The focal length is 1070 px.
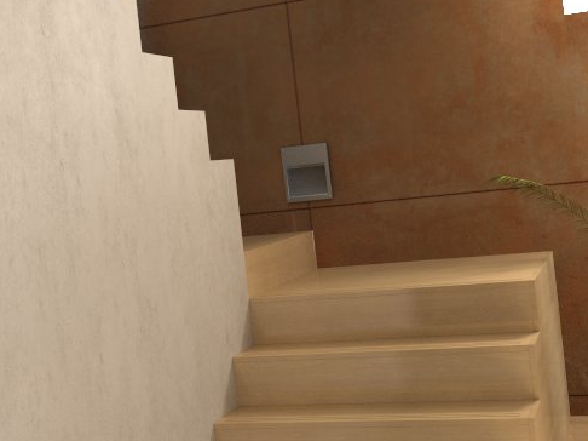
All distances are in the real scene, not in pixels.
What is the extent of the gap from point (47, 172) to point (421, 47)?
255cm

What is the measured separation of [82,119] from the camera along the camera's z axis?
117 inches

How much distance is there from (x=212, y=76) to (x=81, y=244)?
2.42m

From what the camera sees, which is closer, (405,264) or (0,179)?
(0,179)

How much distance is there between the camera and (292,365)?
3855mm

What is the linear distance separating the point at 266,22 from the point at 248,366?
74.0 inches

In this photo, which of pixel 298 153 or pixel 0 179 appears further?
pixel 298 153

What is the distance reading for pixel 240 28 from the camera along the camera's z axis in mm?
5123

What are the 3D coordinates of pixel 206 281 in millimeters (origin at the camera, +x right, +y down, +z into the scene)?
(-307, 213, 3741)

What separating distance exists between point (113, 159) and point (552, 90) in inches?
91.9

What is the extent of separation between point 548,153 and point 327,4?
1195mm

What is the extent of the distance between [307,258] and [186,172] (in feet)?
4.64

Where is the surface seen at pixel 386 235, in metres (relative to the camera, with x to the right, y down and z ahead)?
(0.42, 0.07, 5.00)

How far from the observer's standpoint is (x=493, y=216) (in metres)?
4.86

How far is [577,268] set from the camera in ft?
15.7

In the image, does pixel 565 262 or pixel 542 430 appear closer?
pixel 542 430

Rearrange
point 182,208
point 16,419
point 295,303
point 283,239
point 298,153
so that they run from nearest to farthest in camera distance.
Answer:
point 16,419
point 182,208
point 295,303
point 283,239
point 298,153

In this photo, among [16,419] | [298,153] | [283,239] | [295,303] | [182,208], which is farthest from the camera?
[298,153]

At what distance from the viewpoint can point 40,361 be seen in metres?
2.63

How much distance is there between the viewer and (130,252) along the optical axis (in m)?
3.18

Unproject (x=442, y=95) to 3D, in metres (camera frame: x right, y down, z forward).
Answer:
(0.65, -0.56, 4.88)

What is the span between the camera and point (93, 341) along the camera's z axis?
291cm

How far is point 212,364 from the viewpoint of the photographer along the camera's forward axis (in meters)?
3.73
